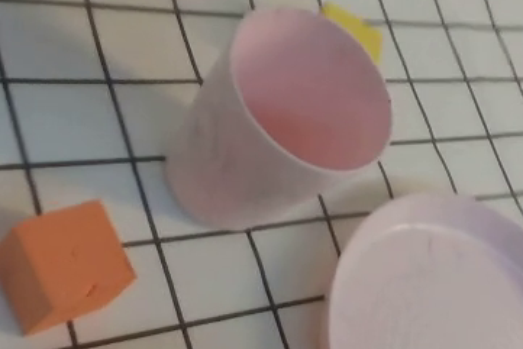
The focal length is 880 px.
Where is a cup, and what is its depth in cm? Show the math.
Position in the image: (291, 113)
Opposite edges: (221, 228), (347, 31)
Size in the image = sqrt((347 - 221)^2 + (228 - 31)^2) = 234 px
True size: about 10.2 cm
Depth = focal length * true size / size in the image = 880 * 10.2 / 234 = 38.4 cm
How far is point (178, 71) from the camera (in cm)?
42.7
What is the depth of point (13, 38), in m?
0.387
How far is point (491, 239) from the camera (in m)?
0.497
